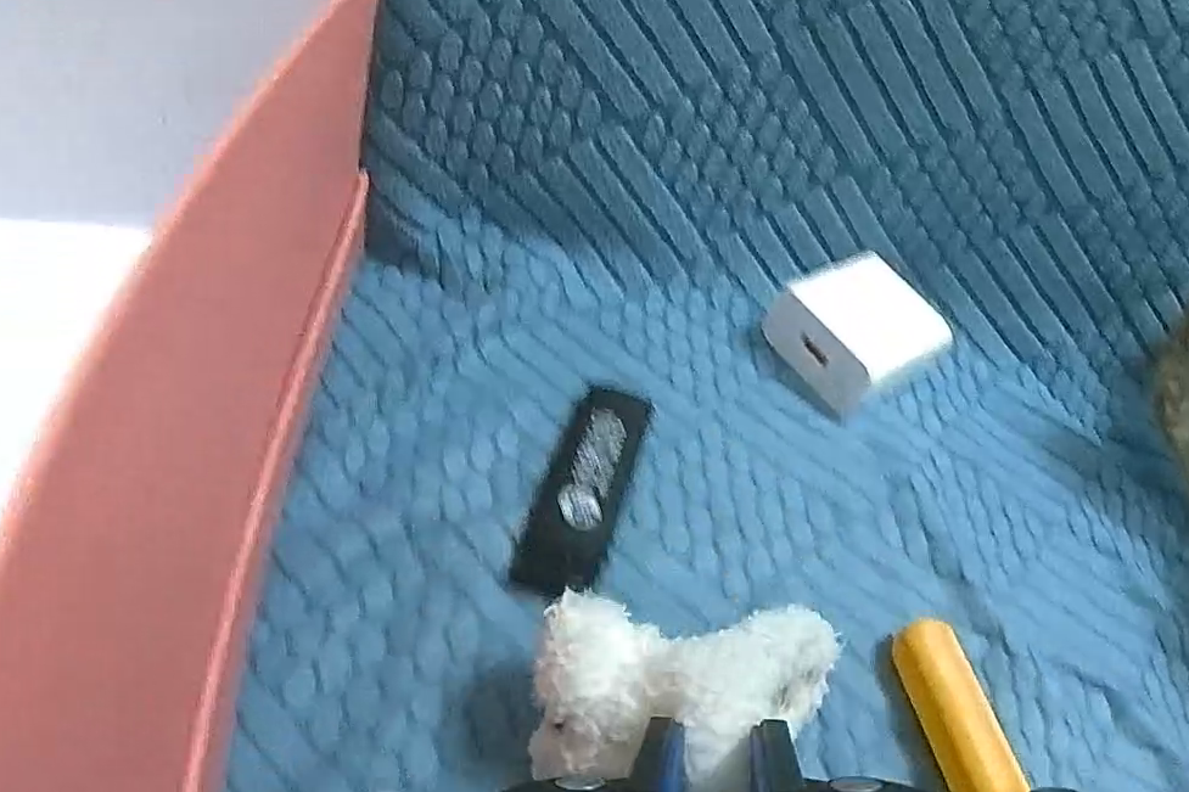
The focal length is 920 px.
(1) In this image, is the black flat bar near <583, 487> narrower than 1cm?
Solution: No
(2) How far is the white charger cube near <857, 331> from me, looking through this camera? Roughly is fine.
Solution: ~32cm
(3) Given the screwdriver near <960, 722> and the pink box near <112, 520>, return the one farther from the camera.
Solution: The screwdriver
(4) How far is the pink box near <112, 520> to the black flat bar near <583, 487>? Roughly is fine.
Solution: ~16cm
